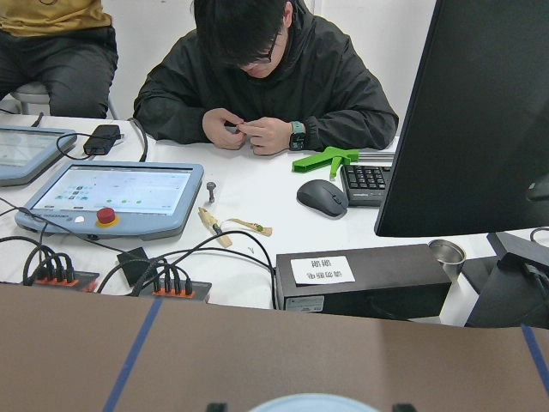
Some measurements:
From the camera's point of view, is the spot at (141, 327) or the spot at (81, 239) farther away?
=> That's the spot at (81, 239).
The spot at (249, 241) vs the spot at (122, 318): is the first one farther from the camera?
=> yes
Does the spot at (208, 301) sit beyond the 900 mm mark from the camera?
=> no
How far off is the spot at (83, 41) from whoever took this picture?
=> Roughly 1368 mm from the viewpoint.
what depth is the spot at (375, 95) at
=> Maybe 992 mm.
